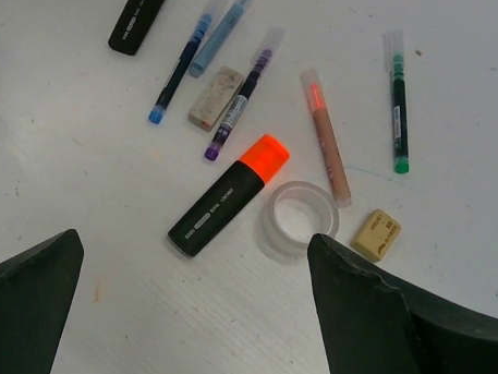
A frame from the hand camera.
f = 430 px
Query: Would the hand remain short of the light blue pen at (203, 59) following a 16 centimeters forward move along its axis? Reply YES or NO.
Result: YES
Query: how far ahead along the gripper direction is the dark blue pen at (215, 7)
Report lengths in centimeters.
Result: 28.4 centimeters
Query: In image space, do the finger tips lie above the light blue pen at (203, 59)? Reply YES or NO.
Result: NO
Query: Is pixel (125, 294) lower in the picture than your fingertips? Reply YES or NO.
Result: YES
